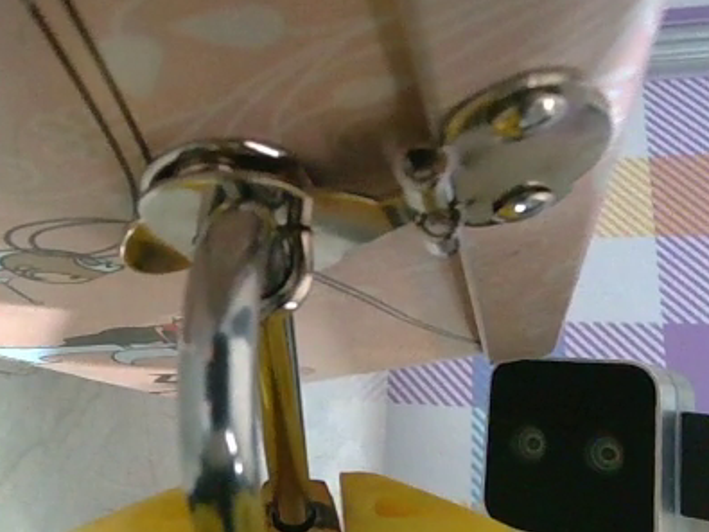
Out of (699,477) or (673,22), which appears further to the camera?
(673,22)

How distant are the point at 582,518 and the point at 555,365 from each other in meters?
0.035

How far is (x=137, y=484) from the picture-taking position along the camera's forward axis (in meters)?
0.213

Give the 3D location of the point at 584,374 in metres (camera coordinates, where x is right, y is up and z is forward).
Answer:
(0.054, -0.026, 0.173)

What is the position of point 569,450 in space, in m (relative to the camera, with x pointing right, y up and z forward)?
(0.050, -0.043, 0.171)

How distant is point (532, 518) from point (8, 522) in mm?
123

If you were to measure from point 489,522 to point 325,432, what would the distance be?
37.2 centimetres

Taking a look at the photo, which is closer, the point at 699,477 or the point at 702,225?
the point at 699,477

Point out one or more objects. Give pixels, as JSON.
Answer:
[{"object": "padlock", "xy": [207, 390]}]

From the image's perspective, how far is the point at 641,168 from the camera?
0.754 m

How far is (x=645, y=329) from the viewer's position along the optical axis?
0.704m

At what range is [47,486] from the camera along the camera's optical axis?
0.555 ft

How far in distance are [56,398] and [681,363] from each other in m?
0.642

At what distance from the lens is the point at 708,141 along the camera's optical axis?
750 millimetres

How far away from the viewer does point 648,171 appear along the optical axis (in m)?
0.752

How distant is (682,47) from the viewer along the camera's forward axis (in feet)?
2.506

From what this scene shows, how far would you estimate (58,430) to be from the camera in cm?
17.3
